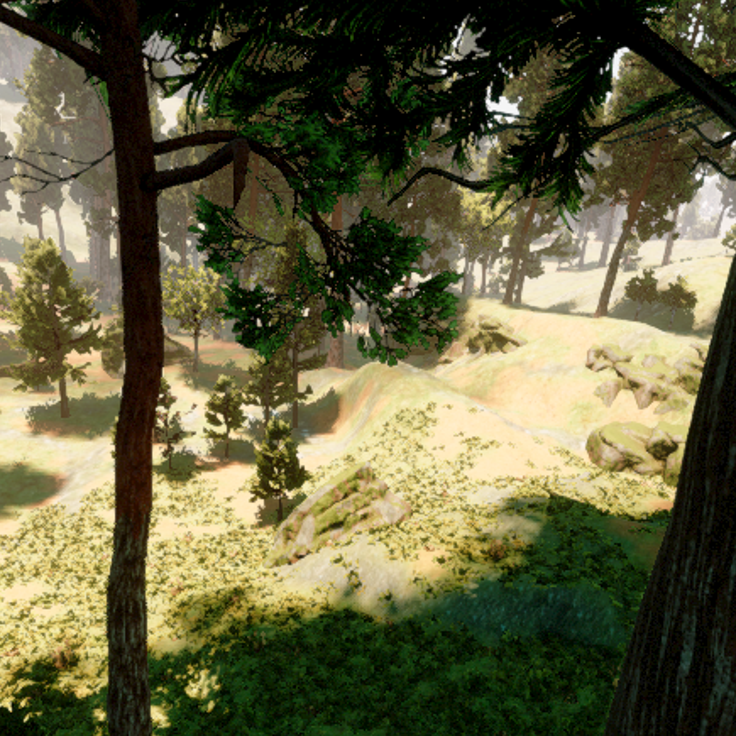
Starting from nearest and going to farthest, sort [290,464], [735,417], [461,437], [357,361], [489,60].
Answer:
1. [735,417]
2. [489,60]
3. [290,464]
4. [461,437]
5. [357,361]

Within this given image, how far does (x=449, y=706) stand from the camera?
43.1 feet

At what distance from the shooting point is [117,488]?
8534 mm

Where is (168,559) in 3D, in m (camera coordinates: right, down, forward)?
(-9.62, 9.29, 25.17)

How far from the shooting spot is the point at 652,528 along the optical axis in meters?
18.3

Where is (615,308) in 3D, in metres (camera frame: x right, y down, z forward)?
(29.48, -6.65, 65.81)

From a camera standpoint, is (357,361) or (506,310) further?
(357,361)

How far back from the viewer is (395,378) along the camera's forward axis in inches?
1698

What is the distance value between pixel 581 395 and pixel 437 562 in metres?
26.2

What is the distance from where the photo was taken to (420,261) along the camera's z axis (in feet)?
211

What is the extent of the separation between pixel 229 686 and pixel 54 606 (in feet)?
34.0

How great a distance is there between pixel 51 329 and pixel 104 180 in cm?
4488

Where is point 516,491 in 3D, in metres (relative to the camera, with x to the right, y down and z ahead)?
(7.07, 5.95, 25.10)

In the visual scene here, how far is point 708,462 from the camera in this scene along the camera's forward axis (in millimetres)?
5923

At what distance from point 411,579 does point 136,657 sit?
1085cm

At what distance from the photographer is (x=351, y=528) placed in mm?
22365

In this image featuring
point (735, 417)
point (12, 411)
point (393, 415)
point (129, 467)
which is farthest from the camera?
point (12, 411)

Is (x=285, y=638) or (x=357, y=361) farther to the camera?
(x=357, y=361)

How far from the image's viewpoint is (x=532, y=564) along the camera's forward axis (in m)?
17.7

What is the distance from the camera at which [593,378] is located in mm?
41442

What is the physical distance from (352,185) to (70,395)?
4992 centimetres

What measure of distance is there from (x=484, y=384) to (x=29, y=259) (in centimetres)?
3557
